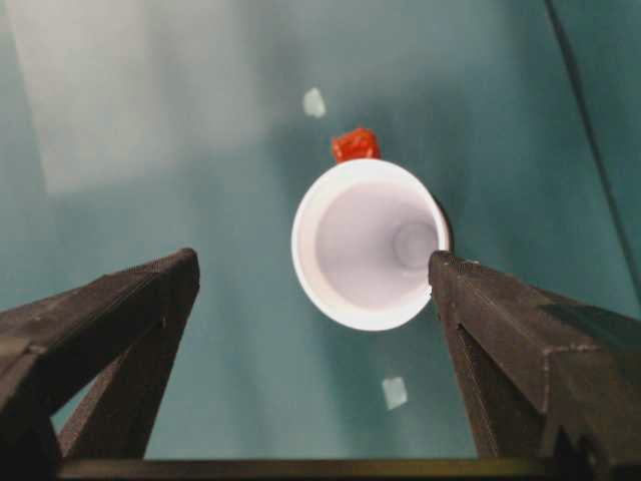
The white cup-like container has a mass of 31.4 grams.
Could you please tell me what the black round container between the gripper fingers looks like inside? The round container is actually white, with a pale interior.
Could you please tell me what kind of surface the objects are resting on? A flat, dark teal surface.
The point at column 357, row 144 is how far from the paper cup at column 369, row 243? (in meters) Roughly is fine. 0.06
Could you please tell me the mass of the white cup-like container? The white cup-like container has a mass of 31.4 grams.
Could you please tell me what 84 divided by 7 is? 84 divided by 7 is 12.
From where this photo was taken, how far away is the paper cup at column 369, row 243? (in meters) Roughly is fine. 0.36
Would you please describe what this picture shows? A white, round, cup-like container sits on a teal surface between two dark gripper fingers, with a small red object beside it and a couple of small pale pieces nearby.
